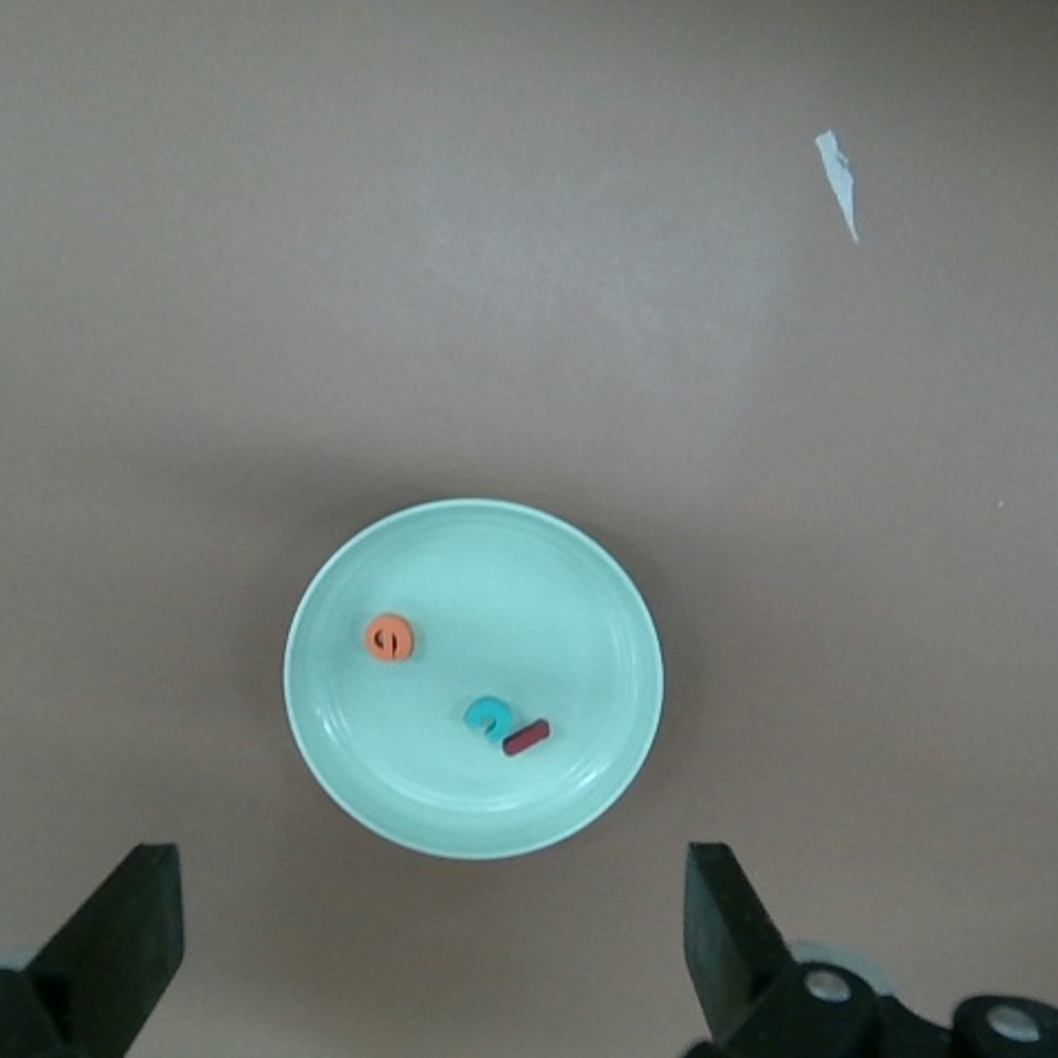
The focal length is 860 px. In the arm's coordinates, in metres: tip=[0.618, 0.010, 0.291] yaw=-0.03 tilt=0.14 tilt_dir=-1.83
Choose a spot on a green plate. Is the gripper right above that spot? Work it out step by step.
Green plate: pixel (530, 618)
Where the gripper would land: (486, 535)
Gap right in the picture ~ 0.022 m
Gap up in the picture ~ -0.046 m
Picture right, in the arm's axes = (cos(yaw), sin(yaw)) = (cos(-0.03), sin(-0.03)) = (1.000, -0.030)
Picture up, in the arm's axes = (-sin(yaw), cos(yaw)) = (0.030, 1.000)
Move = gap right * picture right + gap up * picture up = 0.022 * (1.000, -0.030) + (-0.046) * (0.030, 1.000) = (0.021, -0.047) m
New position = tip + move = (0.618, 0.010) + (0.021, -0.047) = (0.639, -0.037) m
Length of the move = sqrt(0.021**2 + (-0.047)**2) = 0.051 m
Lined up (within 0.02 m)? 0.051 >= 0.02, so no
